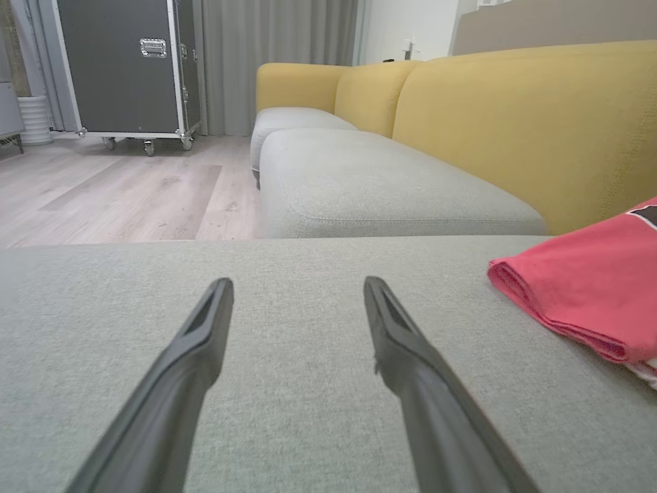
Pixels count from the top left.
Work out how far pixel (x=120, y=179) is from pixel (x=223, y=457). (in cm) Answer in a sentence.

The actual distance between pixel (x=120, y=179) and pixel (x=223, y=457) is close to 204.1 centimeters.

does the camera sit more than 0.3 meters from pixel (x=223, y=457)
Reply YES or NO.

NO.

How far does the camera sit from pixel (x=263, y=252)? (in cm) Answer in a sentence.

Pixel (x=263, y=252) appears at a camera distance of 36.5 centimeters.

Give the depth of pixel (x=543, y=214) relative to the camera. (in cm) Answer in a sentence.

The z-distance from the camera to pixel (x=543, y=214) is 77.2 centimeters.

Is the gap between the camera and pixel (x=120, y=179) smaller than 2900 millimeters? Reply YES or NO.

YES.

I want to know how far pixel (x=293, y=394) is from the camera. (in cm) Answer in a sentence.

Pixel (x=293, y=394) is at a depth of 19.2 centimeters.

